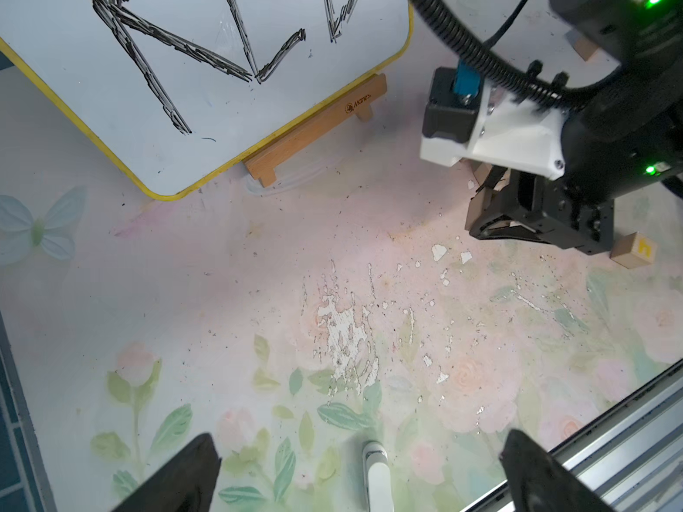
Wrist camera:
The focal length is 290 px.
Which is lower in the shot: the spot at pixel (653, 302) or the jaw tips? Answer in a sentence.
In the shot, the jaw tips appear lower than the spot at pixel (653, 302).
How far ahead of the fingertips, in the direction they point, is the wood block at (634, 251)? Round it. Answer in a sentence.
In the gripper's forward direction, the gap from the tips to the wood block at (634, 251) measures 0.26 m.
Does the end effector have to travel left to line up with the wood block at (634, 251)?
No
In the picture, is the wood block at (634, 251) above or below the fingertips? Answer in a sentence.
In the picture, the wood block at (634, 251) is above the fingertips.
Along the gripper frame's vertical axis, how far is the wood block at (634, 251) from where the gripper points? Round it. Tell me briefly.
You'd move 0.05 m down.
